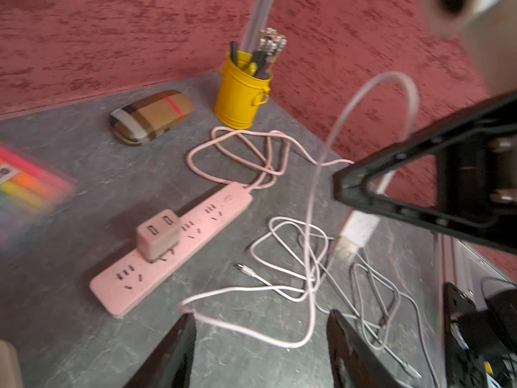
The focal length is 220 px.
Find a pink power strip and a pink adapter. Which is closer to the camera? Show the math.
Pink power strip: at (213, 218), depth ≈ 31.9 cm
Pink adapter: at (157, 235), depth ≈ 22.9 cm
Comparison: 22.9 < 31.9
Answer: pink adapter
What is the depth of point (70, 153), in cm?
32.1
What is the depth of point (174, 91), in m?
0.436
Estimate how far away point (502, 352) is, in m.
0.334
